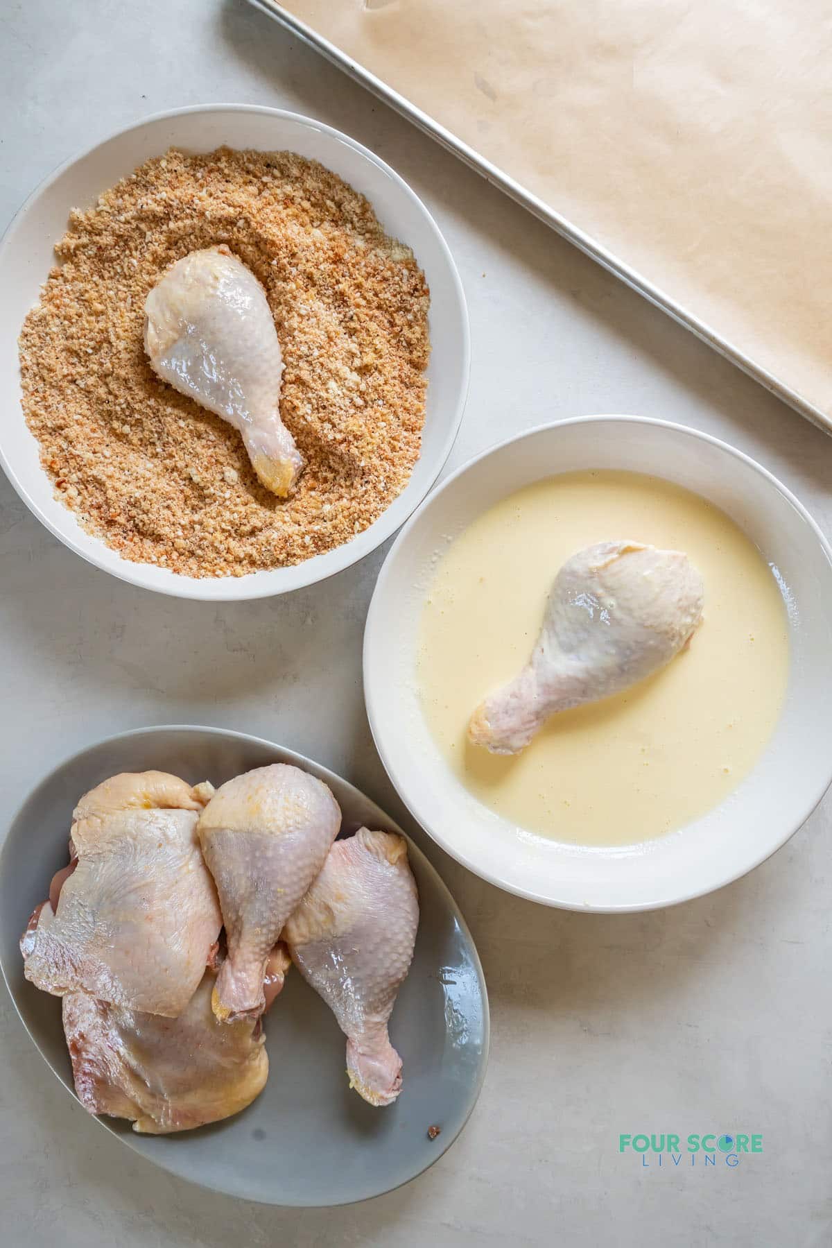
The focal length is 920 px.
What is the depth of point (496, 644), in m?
0.44
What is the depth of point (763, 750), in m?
0.44
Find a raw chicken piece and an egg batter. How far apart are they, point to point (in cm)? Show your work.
Raw chicken piece: pixel (360, 950), depth ≈ 41.9 cm
Egg batter: pixel (627, 729), depth ≈ 43.5 cm
Offset across the image ≈ 15.9 cm
Depth offset = 43.5 − 41.9 = 1.6 cm
Total distance = √(offset across the image² + depth offset²) = √(15.9² + 1.6²) = 16.0 cm
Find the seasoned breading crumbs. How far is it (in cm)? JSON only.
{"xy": [188, 447], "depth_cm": 42.4}
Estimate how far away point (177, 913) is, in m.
0.41
